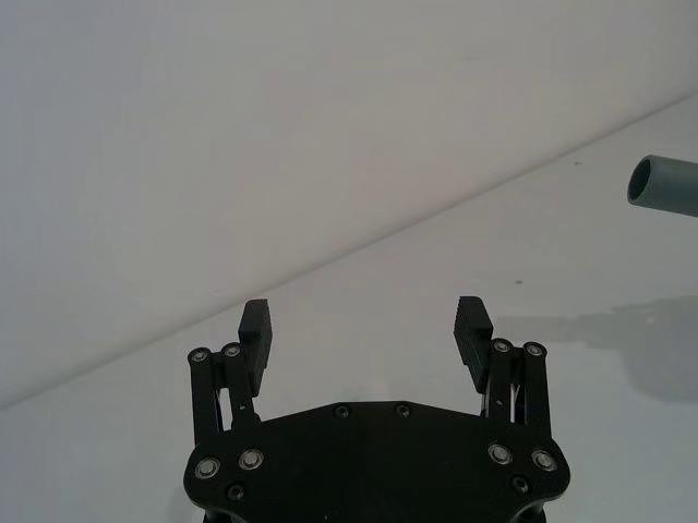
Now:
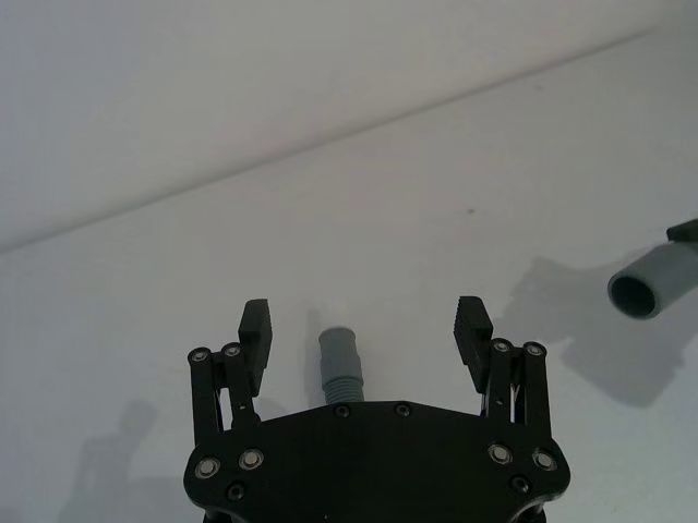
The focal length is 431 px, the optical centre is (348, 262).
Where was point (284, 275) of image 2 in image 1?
[324, 368]
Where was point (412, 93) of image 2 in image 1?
[441, 190]
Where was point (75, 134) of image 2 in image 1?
[140, 263]
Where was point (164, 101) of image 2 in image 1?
[213, 227]
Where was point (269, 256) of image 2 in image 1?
[311, 353]
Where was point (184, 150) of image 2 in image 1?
[234, 269]
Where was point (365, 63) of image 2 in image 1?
[389, 170]
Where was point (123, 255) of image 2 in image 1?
[178, 368]
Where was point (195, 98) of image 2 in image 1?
[239, 221]
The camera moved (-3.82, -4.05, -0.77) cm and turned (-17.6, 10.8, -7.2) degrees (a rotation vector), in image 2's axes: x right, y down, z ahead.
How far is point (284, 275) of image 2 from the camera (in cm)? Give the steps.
Same point in image 1: (324, 368)
Lens distortion: small
With the camera's turn undone = (324, 368) rotated by (17.6, -10.8, 7.2) degrees = (237, 226)
Disparity in y = 226 - 275 = -49 px
Pixels from centre = 226 - 262 = -36 px
Depth = (focal length * move down - pixels from centre * move ahead) / disparity = (431 * (-4.05) - (-36) * (-0.77)) / (-49) = (-1745.55 - 27.72) / (-49) = -1773.27 / (-49) = 36.2 cm
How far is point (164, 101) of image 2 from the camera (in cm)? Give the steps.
Same point in image 1: (213, 227)
Lens distortion: small
With the camera's turn undone = (213, 227) rotated by (17.6, -10.8, 7.2) degrees = (116, 50)
Disparity in y = 50 - 101 = -51 px
Pixels from centre = 50 - 262 = -212 px
Depth = (focal length * move down - pixels from centre * move ahead) / disparity = (431 * (-4.05) - (-212) * (-0.77)) / (-51) = (-1745.55 - 163.24) / (-51) = -1908.79 / (-51) = 37.4 cm
